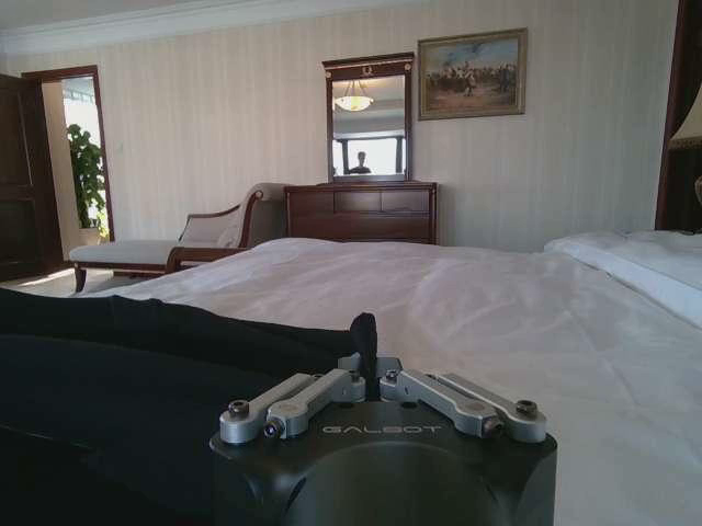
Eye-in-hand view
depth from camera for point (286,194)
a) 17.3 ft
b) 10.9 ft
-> b
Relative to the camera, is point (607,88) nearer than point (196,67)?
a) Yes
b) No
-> a
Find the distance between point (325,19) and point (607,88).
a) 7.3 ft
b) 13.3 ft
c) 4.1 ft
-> a
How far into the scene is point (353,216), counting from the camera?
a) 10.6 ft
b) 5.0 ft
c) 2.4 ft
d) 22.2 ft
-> a
